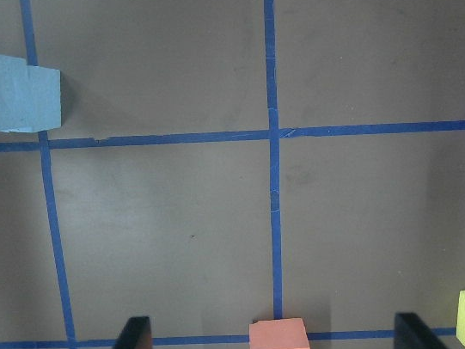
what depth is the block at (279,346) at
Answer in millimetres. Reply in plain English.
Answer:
About 414 mm from the camera.
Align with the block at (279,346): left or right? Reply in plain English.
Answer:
Should be right.
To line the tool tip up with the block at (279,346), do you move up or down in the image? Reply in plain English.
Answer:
Needs to go down.
